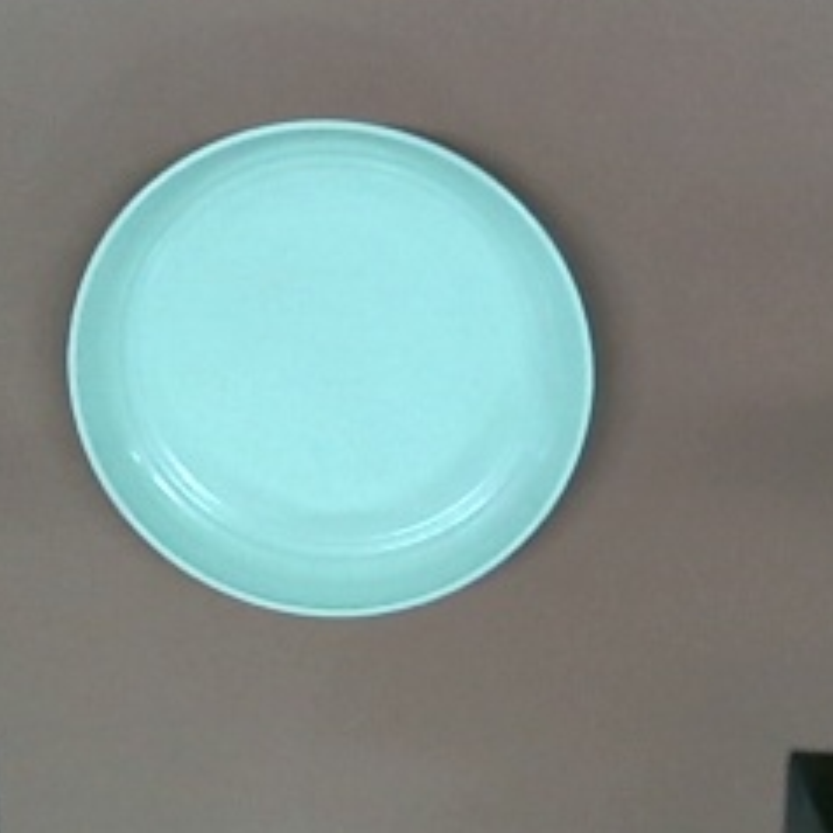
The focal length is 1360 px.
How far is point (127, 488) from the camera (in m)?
0.53
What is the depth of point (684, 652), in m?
0.57
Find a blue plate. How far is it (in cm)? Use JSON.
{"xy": [330, 344], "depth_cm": 53.0}
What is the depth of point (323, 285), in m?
0.52
